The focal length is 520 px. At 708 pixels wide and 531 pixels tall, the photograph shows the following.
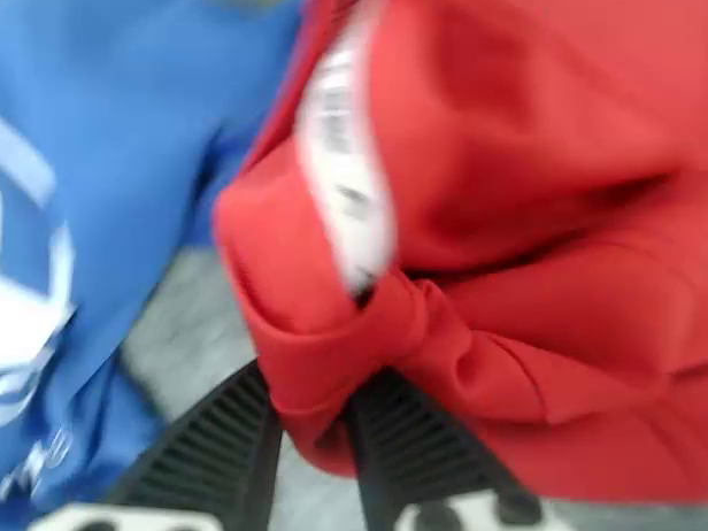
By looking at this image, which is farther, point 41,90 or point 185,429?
point 41,90

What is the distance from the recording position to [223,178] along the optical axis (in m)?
0.177

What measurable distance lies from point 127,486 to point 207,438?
1.6cm

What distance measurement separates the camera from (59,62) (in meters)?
0.161

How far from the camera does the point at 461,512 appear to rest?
7.6 cm

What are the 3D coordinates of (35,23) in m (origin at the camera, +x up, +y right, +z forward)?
(0.076, -0.100, 0.161)

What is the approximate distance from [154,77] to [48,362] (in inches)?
4.29

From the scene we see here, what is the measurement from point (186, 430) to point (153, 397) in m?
0.131

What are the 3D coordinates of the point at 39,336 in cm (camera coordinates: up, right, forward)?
(-2.3, -10.4, 17.1)

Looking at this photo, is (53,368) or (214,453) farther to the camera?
(53,368)

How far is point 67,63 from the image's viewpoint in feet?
0.527

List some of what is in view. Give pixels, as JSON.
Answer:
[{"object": "crumpled red cloth shirt", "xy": [533, 287]}]

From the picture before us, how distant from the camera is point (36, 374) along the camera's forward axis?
0.177 m

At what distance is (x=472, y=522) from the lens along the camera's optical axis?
0.075m

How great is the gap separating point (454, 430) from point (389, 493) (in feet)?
0.060

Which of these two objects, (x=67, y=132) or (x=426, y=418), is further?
(x=67, y=132)

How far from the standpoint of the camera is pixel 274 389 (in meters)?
0.110

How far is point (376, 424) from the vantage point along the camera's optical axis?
0.334 ft
